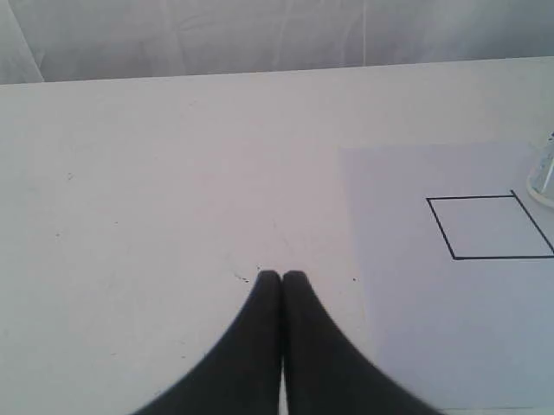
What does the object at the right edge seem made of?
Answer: Clear plastic or glass
Say whether the spot at (346, 303) sits closer to the lens than the spot at (86, 16) does. Return a boolean.
Answer: true
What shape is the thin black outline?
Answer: A four-sided shape, like a square
Tell me if the spot at (285, 109) is nearer to the camera than 0.3 m. Return a boolean.
Answer: false
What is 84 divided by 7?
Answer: 84 divided by 7 is 12.
From the camera's point of view, is the spot at (254, 345) or the spot at (305, 271) farther away?
Answer: the spot at (305, 271)
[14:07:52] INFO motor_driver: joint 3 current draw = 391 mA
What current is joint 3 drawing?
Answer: Joint 3 is drawing 391 mA.
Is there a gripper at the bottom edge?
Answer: Yes, a dark one
Give me the depth of the square at (488, 226).
Answer: about 0.364 m
